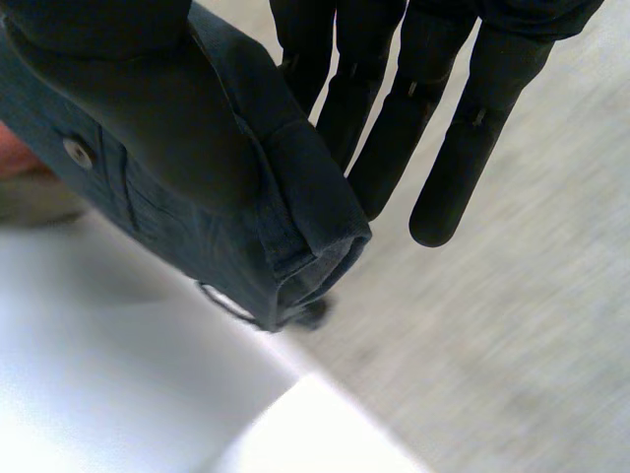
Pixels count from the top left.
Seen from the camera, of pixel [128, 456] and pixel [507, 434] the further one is pixel [507, 434].
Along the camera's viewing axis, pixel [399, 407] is 539 millimeters out.
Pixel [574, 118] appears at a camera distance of 477 millimeters.
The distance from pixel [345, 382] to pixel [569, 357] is 291 millimeters.
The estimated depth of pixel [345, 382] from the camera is 570 millimeters.
